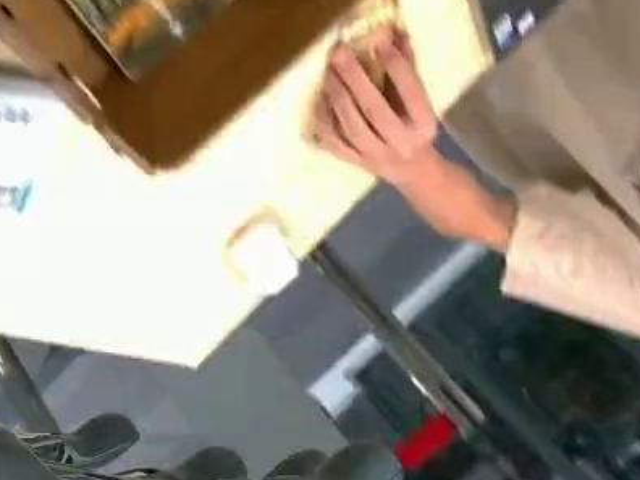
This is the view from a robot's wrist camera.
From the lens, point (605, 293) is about 798 mm away.
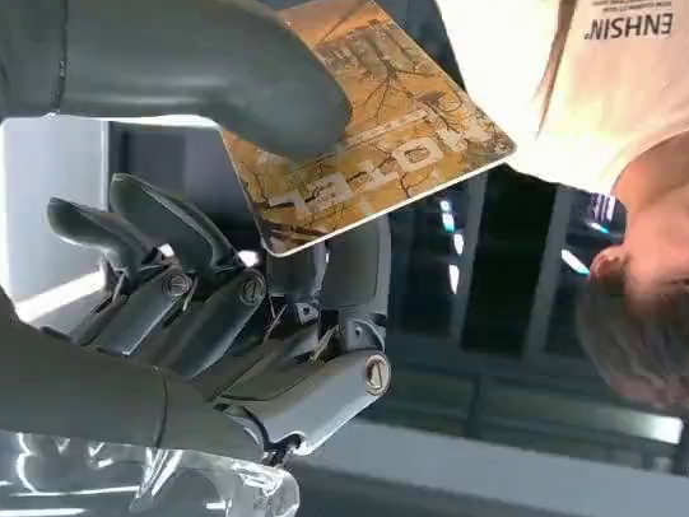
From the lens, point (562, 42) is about 630 mm away.
